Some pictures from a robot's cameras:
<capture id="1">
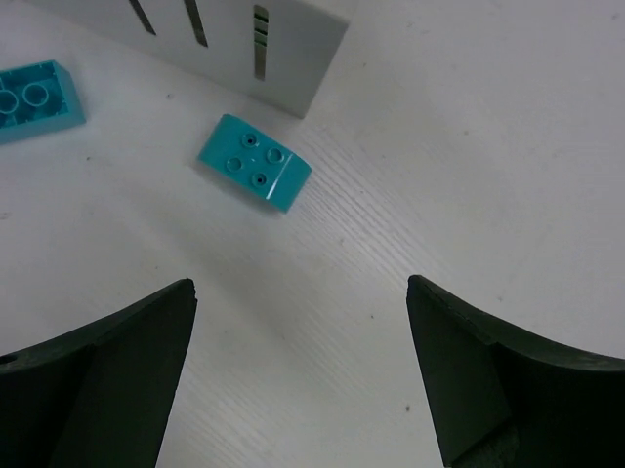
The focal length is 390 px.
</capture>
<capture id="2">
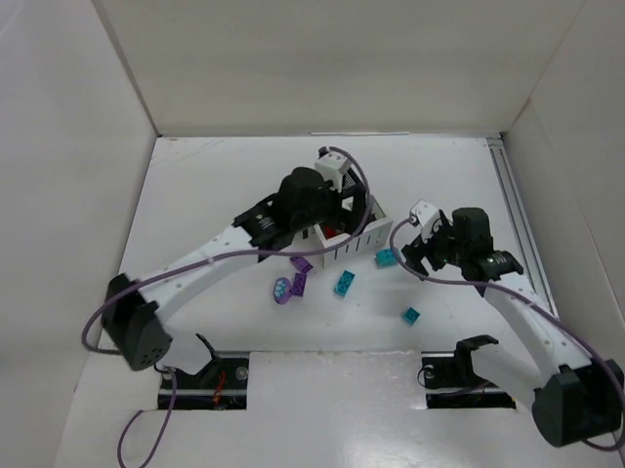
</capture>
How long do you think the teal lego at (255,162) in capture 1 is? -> 5.9 centimeters
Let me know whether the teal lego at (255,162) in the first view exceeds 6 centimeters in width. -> nope
